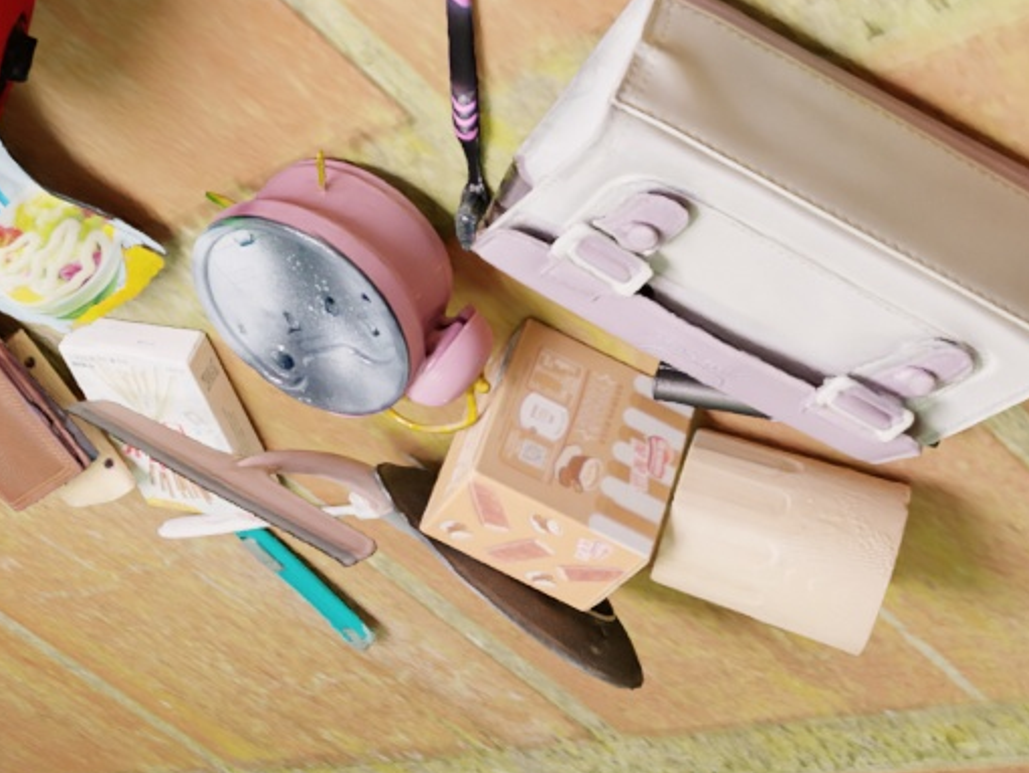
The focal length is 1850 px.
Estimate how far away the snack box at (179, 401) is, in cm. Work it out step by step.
Opposite edges: (105, 318), (218, 509)
Real size across the view: about 12.8 cm
Apparent size = sqrt((218 - 105)^2 + (509 - 318)^2) = 222 px
Depth = focal length * real size / apparent size = 1850 * 12.8 / 222 = 106.7 cm
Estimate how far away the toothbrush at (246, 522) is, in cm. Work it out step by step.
Opposite edges: (157, 531), (365, 504)
Real size across the view: about 12.7 cm
Apparent size = sqrt((365 - 157)^2 + (531 - 504)^2) = 210 px
Depth = focal length * real size / apparent size = 1850 * 12.7 / 210 = 111.9 cm
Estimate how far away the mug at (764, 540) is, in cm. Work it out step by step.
Opposite edges: (668, 505), (893, 572)
Real size across the view: about 11.5 cm
Apparent size = sqrt((893 - 668)^2 + (572 - 505)^2) = 235 px
Depth = focal length * real size / apparent size = 1850 * 11.5 / 235 = 90.5 cm
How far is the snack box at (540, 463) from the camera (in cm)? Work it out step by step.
Opposite edges: (621, 362), (513, 578)
Real size across the view: about 11.7 cm
Apparent size = sqrt((621 - 513)^2 + (578 - 362)^2) = 241 px
Depth = focal length * real size / apparent size = 1850 * 11.7 / 241 = 89.8 cm
